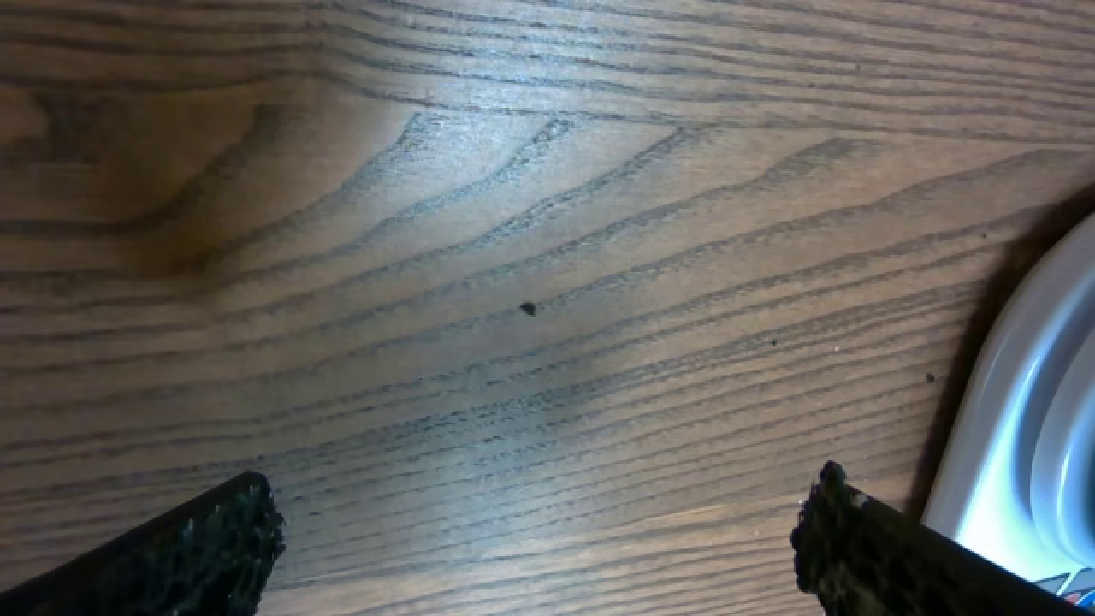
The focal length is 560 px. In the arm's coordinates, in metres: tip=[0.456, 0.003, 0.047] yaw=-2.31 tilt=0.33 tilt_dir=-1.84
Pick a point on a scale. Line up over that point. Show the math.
Scale: at (1013, 493)
Spot straight below the gripper: (485, 378)
Offset right in the image ≈ 0.184 m
Offset up in the image ≈ -0.058 m
Image right, in the arm's axes = (cos(yaw), sin(yaw)) = (cos(-2.31), sin(-2.31)) = (-0.674, -0.739)
Image up, in the arm's axes = (-sin(yaw), cos(yaw)) = (0.739, -0.674)
Move = offset right × image right + offset up × image up = 0.184 × (-0.674, -0.739) + (-0.058) × (0.739, -0.674) = (-0.167, -0.097) m
Goal = tip + move = (0.456, 0.003) + (-0.167, -0.097) = (0.289, -0.094) m
Length of the move = √((-0.167)² + (-0.097)²) = 0.193 m
Lined up before moving (within 0.02 m)? 0.193 ≥ 0.02, so no
